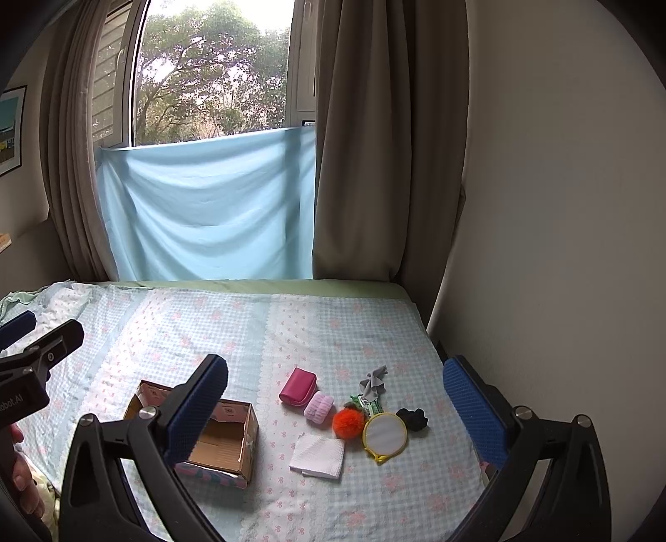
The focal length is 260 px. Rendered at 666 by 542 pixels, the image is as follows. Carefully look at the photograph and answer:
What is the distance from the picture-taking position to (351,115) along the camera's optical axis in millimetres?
739

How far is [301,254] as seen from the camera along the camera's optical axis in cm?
127.6

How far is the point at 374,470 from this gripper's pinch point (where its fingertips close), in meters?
0.508

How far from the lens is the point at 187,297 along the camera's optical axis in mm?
931

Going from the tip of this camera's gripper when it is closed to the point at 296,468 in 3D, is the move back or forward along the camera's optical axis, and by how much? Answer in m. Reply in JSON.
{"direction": "forward", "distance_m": 0.324}

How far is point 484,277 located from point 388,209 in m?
0.428

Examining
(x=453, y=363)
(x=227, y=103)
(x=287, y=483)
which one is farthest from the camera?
(x=227, y=103)

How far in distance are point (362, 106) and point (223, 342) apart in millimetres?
922

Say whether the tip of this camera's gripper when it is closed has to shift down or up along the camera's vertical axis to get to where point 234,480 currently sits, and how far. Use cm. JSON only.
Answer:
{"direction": "down", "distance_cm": 34.6}

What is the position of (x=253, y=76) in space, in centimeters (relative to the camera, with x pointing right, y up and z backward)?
(-35.9, 93.3, -81.7)

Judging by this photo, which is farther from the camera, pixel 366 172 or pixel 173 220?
pixel 173 220

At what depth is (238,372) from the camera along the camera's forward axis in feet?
2.230

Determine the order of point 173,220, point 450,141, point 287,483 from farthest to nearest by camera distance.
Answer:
1. point 173,220
2. point 450,141
3. point 287,483

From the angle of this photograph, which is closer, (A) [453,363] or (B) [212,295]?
(A) [453,363]

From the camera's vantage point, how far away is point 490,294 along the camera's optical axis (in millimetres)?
722

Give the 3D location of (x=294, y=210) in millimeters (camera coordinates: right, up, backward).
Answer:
(-185, 351, -1156)

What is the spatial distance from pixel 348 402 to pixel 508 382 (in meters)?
0.480

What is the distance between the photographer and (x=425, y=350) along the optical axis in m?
0.770

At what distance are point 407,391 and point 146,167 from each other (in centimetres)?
148.1

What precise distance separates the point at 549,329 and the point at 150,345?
3.949 ft

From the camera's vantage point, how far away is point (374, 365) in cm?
72.6

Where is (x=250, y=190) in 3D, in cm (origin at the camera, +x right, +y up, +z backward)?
(-38.5, 43.9, -107.8)

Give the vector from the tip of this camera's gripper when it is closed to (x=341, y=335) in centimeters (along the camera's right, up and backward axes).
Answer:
(2.4, -12.6, -69.3)

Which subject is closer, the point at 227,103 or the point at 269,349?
the point at 269,349

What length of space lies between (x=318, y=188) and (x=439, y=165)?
1.526ft

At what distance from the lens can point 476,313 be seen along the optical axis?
2.619 ft

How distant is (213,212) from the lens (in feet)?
3.638
